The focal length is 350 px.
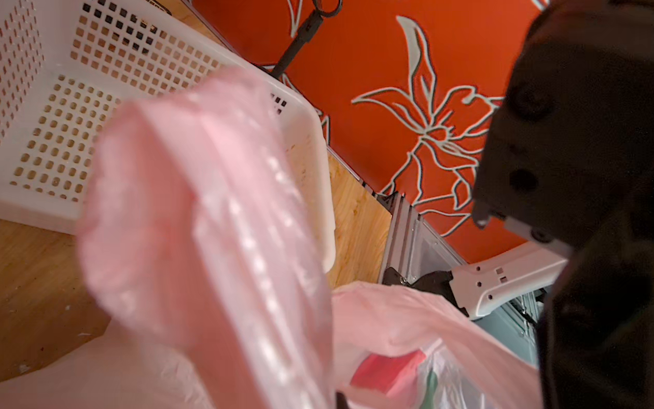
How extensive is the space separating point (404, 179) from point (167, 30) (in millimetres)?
533

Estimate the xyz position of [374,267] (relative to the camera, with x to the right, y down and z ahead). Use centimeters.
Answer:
(8.5, 10.4, 61.5)

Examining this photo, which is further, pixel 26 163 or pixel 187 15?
pixel 187 15

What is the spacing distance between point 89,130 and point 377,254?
46.6cm

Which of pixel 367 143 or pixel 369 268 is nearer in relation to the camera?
pixel 369 268

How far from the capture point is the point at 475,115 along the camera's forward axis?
65.9cm

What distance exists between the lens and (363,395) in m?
0.220

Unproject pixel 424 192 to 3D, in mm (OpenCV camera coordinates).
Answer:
(219, -24, 784)

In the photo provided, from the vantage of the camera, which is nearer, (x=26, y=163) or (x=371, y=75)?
(x=26, y=163)

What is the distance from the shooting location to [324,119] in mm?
753

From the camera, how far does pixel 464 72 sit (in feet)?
2.053

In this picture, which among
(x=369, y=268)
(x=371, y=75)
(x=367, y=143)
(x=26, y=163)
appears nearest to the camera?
(x=26, y=163)

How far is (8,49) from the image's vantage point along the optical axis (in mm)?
302

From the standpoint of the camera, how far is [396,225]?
732mm

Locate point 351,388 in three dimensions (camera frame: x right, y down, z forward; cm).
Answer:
(1.8, 12.4, 24.8)

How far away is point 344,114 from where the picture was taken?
735 millimetres

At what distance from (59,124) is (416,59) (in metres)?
0.544

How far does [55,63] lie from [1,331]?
27.4 cm

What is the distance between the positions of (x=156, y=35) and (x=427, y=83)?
0.456 m

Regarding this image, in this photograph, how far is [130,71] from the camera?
432 mm

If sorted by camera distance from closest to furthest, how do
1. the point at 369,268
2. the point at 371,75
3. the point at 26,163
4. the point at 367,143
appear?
1. the point at 26,163
2. the point at 369,268
3. the point at 371,75
4. the point at 367,143

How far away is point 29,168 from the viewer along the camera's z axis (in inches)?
13.11

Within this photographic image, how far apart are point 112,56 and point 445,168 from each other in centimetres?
60.5
